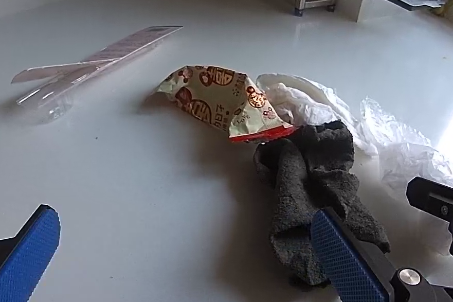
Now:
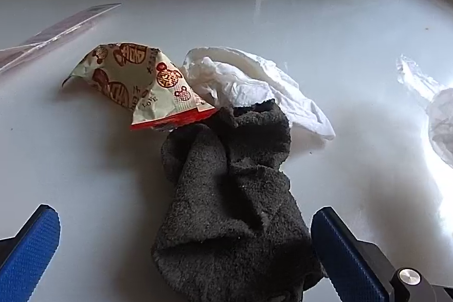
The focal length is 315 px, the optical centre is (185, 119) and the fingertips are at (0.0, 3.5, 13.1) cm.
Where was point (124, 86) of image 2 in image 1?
[206, 104]
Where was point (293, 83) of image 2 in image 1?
[346, 106]
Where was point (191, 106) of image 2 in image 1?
[277, 123]
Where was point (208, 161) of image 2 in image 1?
[297, 167]
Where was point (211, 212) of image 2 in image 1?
[306, 205]
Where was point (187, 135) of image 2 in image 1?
[273, 147]
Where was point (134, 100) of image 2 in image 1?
[220, 116]
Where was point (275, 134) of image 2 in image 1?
[344, 147]
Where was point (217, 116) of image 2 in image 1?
[300, 132]
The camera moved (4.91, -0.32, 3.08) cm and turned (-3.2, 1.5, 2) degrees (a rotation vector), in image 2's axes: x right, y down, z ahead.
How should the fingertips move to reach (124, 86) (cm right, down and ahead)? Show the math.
In image 1: (206, 104)
Lens distortion: small
Without the rotation = (206, 104) rotated by (3.2, -1.5, -2) degrees = (197, 86)
Disparity in x = 197 - 124 = 73 px
Pixels from centre = 197 - 185 = 12 px
Depth = (focal length * move right - pixels from centre * move ahead) / disparity = (315 * 4.91 - 12 * 3.08) / 73 = (1546.65 - 36.96) / 73 = 1509.69 / 73 = 20.7 cm
Right of the camera ≈ -4.1 cm
Down from the camera ≈ -2.3 cm
Offset = (right, down, depth) - fingertips = (-4.1, -2.3, 20.7) - (0.0, 3.5, 13.1) = (-4.1, -5.8, 7.6) cm
Would closing now pinch that exact spot? no
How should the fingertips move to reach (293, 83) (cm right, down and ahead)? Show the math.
In image 1: (346, 106)
Lens distortion: too large to triangulate
Estimated depth ≈ 19.9 cm
Right of the camera ≈ 7.1 cm
Down from the camera ≈ -2.4 cm
Offset = (right, down, depth) - fingertips = (7.1, -2.4, 19.9) - (0.0, 3.5, 13.1) = (7.1, -5.9, 6.8) cm
Would closing now pinch that exact spot? no
